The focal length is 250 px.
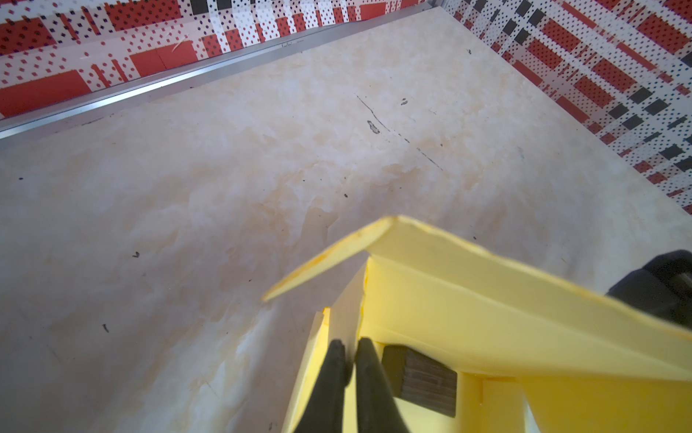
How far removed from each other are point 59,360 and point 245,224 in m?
0.134

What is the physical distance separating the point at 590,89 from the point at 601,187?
0.218 m

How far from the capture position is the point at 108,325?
17.3 centimetres

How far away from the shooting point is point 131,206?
209 millimetres

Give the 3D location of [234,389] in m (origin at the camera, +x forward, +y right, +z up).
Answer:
(0.174, -0.076, -0.111)

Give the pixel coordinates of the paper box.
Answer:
(470,311)

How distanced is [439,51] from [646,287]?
0.433 m

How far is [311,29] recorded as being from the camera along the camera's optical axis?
39.5 centimetres

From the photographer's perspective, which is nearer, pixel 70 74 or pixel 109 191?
pixel 109 191

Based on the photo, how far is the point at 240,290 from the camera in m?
0.201

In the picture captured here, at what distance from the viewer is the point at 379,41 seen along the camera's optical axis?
1.316 feet

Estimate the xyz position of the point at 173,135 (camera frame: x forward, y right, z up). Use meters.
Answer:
(0.244, -0.167, 0.073)

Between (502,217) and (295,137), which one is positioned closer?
(295,137)

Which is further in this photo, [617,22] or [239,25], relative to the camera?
[617,22]

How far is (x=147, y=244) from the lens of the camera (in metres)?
0.200

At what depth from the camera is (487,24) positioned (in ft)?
1.721

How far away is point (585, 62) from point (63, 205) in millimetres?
762

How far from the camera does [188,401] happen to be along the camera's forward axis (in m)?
0.166
